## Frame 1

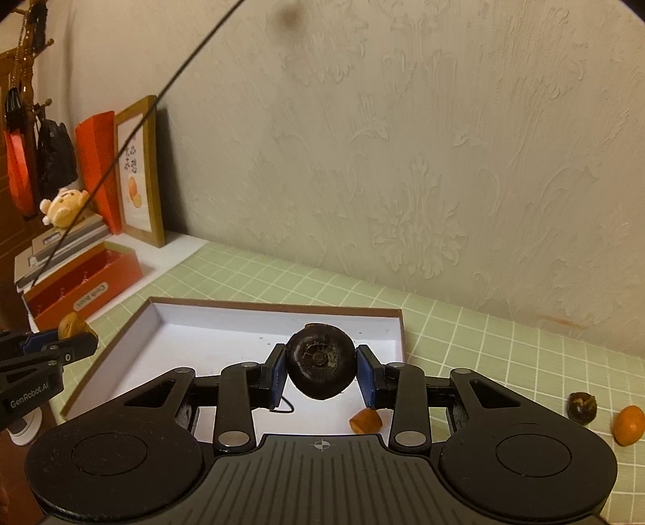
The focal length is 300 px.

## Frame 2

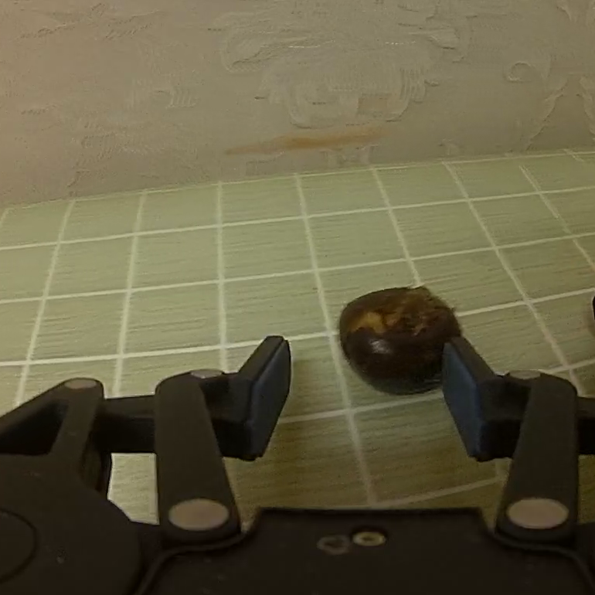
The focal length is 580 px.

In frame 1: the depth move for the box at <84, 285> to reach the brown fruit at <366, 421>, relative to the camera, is closer
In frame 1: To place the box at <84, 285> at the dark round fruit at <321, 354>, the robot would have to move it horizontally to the right in the image.
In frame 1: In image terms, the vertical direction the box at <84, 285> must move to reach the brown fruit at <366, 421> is down.
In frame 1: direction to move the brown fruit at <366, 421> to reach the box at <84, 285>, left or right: left
